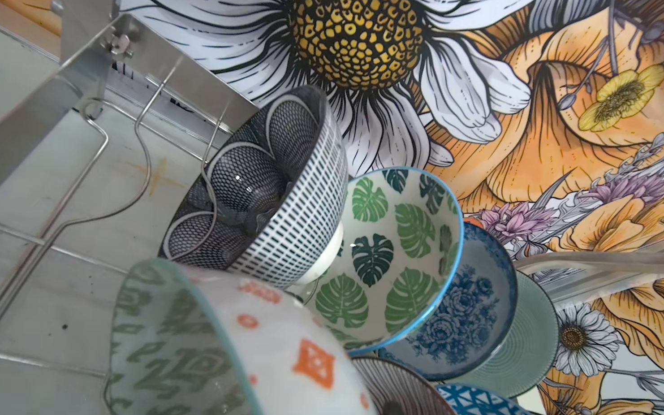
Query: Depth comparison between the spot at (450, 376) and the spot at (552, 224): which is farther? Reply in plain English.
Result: The spot at (552, 224), by depth.
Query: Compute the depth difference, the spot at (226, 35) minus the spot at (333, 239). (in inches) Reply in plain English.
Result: Roughly 3.9 in farther from the camera.
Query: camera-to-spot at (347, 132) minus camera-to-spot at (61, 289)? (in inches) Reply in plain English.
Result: Just about 6.1 in.
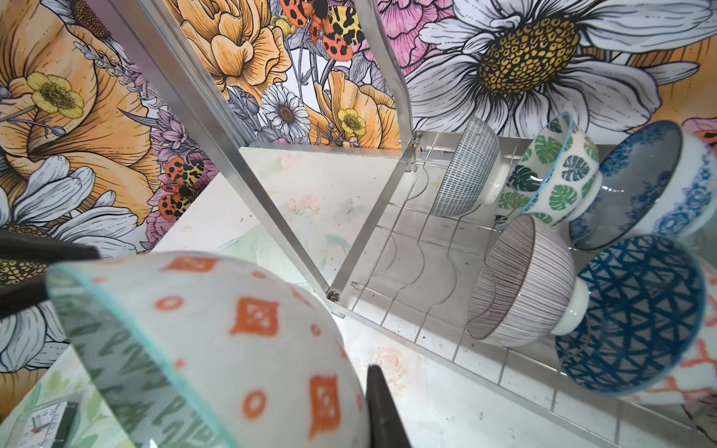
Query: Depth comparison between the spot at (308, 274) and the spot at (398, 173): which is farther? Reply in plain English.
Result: The spot at (398, 173), by depth.
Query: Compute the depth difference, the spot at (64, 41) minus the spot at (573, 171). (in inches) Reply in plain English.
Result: Roughly 7.5 in farther from the camera.
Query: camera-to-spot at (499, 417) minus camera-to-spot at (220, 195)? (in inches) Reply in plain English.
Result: Just about -13.2 in.
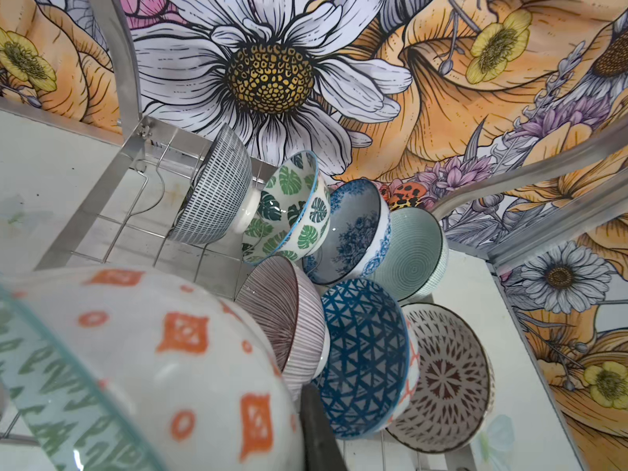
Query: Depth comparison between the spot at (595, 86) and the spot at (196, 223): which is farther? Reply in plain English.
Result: The spot at (595, 86), by depth.
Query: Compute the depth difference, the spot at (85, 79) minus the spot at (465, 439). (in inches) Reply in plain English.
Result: Roughly 4.4 in farther from the camera.
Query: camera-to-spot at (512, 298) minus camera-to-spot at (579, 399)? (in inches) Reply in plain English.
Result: Just about 5.1 in.
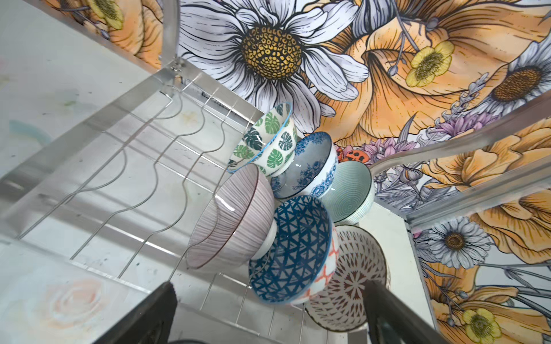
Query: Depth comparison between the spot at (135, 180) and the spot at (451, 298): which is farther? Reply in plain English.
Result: The spot at (451, 298), by depth.
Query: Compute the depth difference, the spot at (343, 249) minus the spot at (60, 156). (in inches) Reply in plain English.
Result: Roughly 3.8 in farther from the camera.
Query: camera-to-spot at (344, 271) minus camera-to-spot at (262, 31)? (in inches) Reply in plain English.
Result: Just about -1.8 in.
